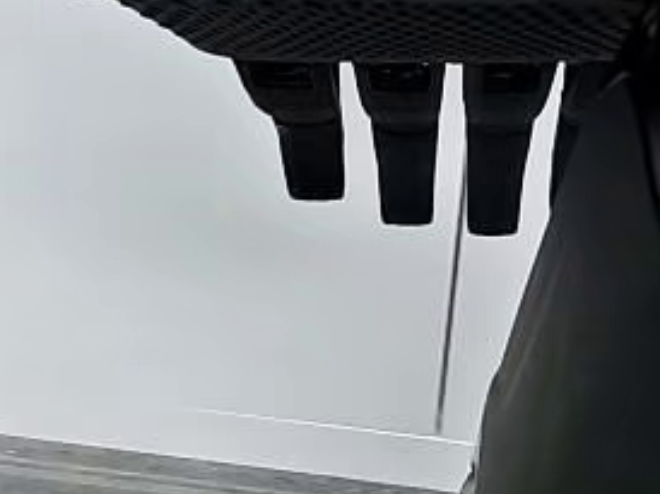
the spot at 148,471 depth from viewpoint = 25.7 inches.
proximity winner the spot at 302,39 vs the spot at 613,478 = The spot at 613,478.
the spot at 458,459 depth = 22.5 inches.
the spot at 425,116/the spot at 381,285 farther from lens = The spot at 381,285.
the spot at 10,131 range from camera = 15.8 inches.
